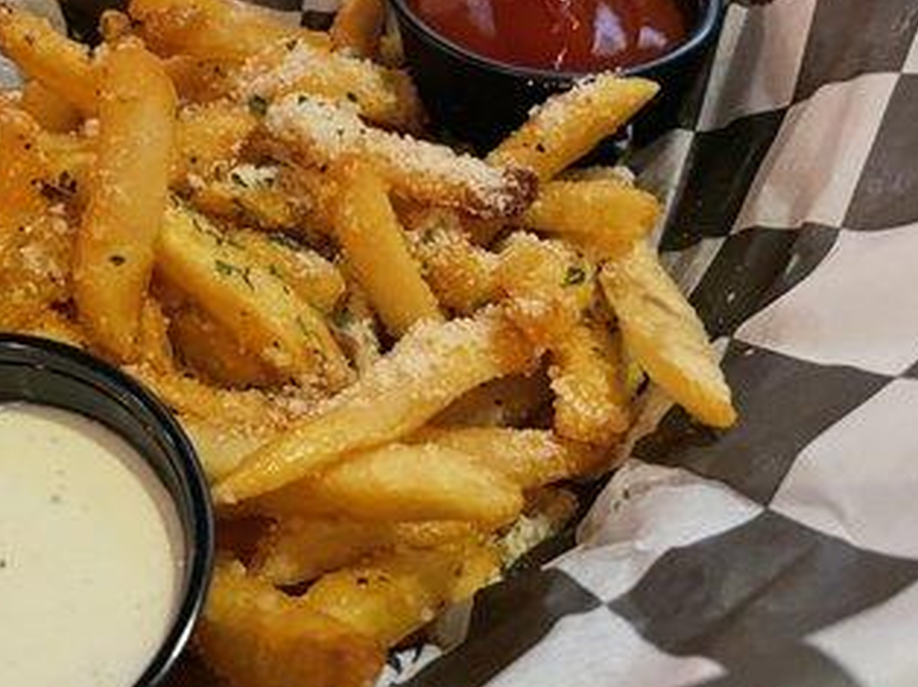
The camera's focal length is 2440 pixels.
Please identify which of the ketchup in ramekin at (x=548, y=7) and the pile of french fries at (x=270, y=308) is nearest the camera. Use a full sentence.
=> From the camera's viewpoint, the closer of the ketchup in ramekin at (x=548, y=7) and the pile of french fries at (x=270, y=308) is the pile of french fries.
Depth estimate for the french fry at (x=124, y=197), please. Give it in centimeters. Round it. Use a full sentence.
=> The distance between the lens and the french fry at (x=124, y=197) is 39 centimeters.
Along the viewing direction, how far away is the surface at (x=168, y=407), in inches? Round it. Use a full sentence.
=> From where the picture was taken, the surface at (x=168, y=407) is about 15 inches away.
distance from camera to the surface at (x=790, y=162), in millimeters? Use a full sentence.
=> Seen from the camera, the surface at (x=790, y=162) lies at a depth of 421 millimeters.
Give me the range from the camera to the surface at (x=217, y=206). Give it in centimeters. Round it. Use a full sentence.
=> The z-distance from the camera to the surface at (x=217, y=206) is 41 centimeters.
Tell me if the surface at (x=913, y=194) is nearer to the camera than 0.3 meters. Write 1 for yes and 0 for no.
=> 0
